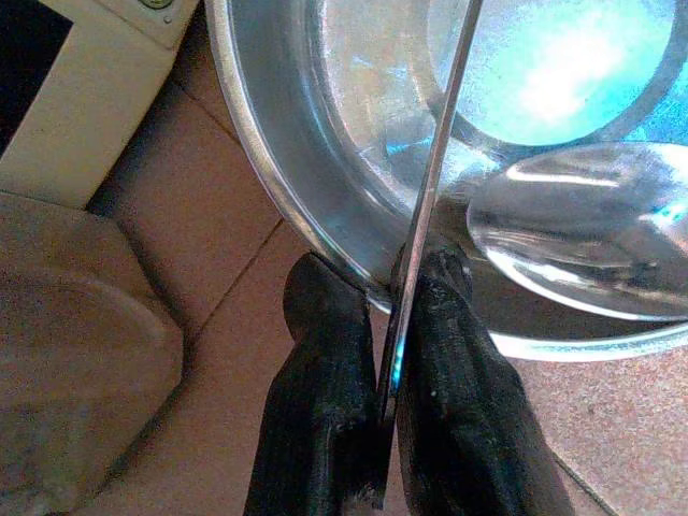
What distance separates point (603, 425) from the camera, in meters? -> Roughly 0.112 m from the viewpoint.
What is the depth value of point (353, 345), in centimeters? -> Approximately 6.7 cm.
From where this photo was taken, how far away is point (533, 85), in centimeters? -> The camera is 13.5 cm from point (533, 85).
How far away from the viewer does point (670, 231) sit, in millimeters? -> Its depth is about 107 mm.
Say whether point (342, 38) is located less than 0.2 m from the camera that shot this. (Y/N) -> Y
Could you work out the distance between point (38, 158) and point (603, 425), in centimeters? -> Estimated: 23.6 cm.
